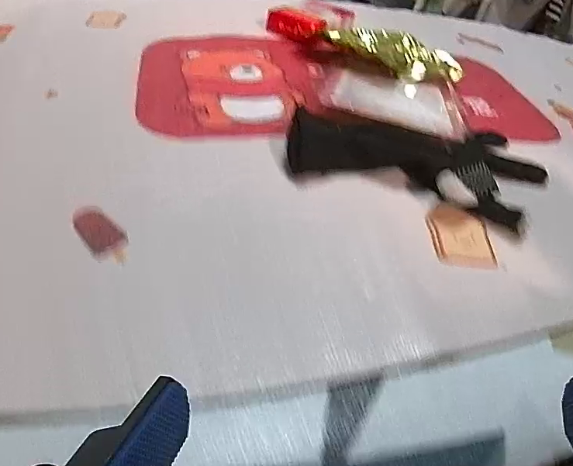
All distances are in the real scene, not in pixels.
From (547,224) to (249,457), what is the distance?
9.78 inches

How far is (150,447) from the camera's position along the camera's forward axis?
3.78 inches

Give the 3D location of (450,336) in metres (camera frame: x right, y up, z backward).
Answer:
(0.078, -0.050, -0.218)

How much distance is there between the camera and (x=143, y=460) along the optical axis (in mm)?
93

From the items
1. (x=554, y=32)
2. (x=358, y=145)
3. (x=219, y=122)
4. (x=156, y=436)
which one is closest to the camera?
(x=156, y=436)

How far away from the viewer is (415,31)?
54.0 centimetres

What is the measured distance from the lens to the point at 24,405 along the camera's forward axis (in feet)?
0.543

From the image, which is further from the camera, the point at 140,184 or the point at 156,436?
the point at 140,184

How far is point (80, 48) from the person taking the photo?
0.387m

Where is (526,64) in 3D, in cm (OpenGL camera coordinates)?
(30.3, 22.4, -53.7)

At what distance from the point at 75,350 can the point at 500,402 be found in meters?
0.192

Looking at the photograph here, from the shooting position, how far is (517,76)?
1.632 feet

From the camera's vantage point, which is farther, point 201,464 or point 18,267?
point 18,267

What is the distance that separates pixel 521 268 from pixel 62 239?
257mm

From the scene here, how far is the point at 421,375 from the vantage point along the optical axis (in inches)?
7.93

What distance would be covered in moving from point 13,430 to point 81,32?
387mm

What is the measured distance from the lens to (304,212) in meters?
0.267

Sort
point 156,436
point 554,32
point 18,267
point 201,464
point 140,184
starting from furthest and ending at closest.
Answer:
point 554,32 > point 140,184 > point 18,267 > point 201,464 > point 156,436

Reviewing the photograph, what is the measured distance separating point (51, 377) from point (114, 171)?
13.4cm

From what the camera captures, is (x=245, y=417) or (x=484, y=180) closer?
(x=245, y=417)

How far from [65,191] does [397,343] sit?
198 mm

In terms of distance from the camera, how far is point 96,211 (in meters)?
0.247

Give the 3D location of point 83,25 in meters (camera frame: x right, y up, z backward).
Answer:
(-0.216, 0.208, -0.426)
